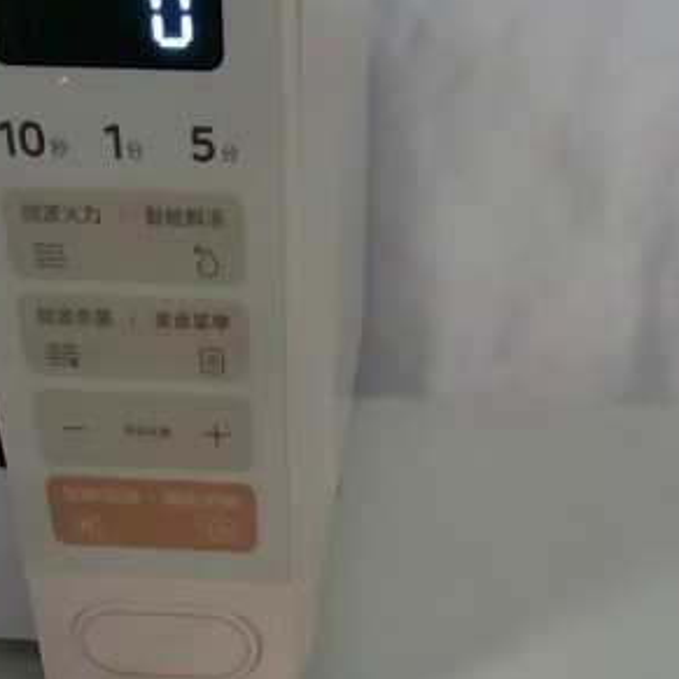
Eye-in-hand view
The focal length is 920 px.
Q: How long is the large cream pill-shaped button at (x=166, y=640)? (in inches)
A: 2.3 inches or so.
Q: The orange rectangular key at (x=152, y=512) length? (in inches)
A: 2.3 inches or so.
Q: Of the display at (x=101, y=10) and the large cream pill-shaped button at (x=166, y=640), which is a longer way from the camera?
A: The large cream pill-shaped button is the farther one.
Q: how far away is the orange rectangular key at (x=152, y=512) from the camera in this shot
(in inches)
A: It's roughly 10.2 inches from the lens.
